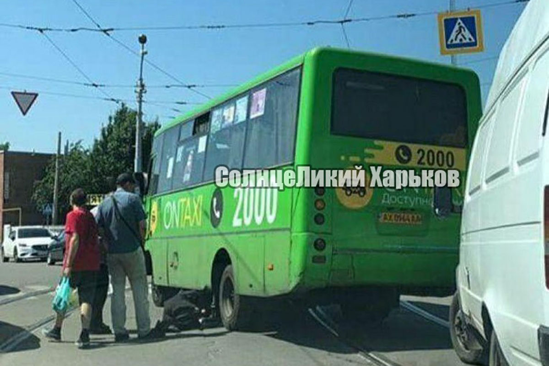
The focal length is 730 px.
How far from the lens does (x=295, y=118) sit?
26.5ft

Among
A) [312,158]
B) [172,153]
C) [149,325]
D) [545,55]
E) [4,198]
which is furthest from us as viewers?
[4,198]

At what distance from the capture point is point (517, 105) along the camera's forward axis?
4141mm

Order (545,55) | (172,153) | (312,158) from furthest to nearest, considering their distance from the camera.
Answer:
(172,153)
(312,158)
(545,55)

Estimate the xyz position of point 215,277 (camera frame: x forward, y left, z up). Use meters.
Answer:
(10.08, 0.81, -1.30)

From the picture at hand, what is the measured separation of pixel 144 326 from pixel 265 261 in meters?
1.93

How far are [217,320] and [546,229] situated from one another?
761 cm

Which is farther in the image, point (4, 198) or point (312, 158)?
point (4, 198)

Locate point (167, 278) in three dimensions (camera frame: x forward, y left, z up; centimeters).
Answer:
(1223, 179, -161)

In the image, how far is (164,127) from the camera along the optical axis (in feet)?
44.5

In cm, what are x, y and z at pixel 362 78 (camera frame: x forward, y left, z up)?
(830, -100, 119)

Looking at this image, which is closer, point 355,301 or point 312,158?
point 312,158

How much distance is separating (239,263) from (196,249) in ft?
5.95

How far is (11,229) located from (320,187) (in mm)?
31963

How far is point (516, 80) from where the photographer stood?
435 centimetres

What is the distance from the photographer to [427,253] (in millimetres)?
8242

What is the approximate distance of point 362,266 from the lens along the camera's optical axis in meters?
7.96

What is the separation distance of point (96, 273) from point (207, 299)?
1957 mm

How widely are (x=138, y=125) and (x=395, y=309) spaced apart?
21.1 meters

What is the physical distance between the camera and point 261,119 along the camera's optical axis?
8984 millimetres

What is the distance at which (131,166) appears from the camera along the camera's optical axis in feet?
173

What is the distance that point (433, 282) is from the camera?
834 centimetres
